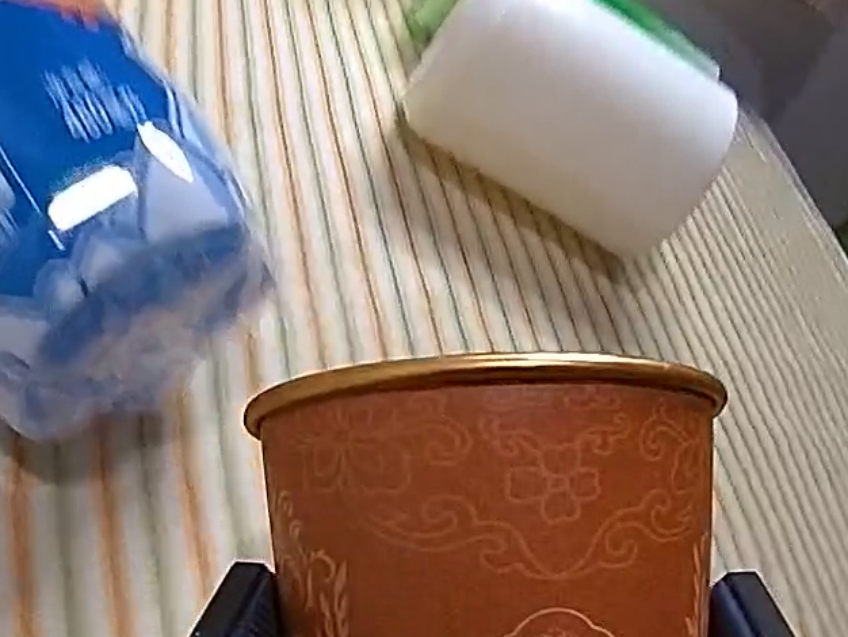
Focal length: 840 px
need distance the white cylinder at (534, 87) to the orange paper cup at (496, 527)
About 19.0 centimeters.

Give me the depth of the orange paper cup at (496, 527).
About 8.9 centimeters.

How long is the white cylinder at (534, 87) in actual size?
About 9.8 centimeters.

